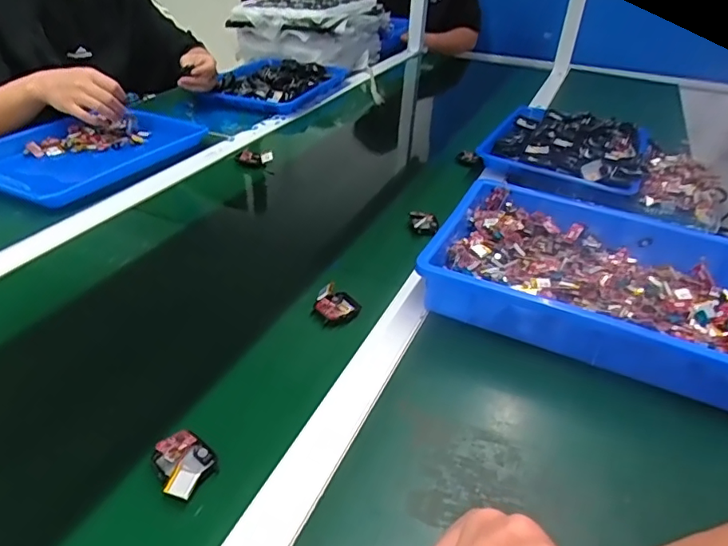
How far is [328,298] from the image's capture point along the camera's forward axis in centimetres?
56.5

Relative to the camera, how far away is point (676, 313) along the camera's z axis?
1.821 feet

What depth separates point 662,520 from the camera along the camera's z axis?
0.383 meters

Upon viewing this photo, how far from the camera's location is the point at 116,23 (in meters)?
1.194

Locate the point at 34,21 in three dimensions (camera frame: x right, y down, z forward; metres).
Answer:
(-0.606, -0.464, 0.975)

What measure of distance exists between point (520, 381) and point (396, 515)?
19.0cm

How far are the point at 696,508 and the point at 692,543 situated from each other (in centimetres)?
7.1

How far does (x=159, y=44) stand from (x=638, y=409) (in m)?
1.288

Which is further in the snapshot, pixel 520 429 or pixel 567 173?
pixel 567 173

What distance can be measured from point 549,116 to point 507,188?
404mm

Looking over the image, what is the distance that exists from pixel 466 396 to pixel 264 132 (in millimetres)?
707

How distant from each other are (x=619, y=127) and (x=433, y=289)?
657mm

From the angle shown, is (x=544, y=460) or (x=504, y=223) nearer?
(x=544, y=460)

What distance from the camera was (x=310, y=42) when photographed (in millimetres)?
1270

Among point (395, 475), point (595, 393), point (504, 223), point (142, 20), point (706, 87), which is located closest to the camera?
point (395, 475)

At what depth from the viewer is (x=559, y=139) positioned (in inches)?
35.38

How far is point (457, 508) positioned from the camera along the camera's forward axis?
38.3cm

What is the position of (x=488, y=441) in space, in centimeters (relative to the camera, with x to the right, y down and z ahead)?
(10.2, 13.8, 43.4)

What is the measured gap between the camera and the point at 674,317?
0.556 metres

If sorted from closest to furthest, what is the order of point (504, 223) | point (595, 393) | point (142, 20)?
point (595, 393), point (504, 223), point (142, 20)

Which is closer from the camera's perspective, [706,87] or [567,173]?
[567,173]

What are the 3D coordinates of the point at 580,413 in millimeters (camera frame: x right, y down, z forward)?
(193, 125, 471)

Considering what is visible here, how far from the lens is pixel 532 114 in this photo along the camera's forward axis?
1014 millimetres
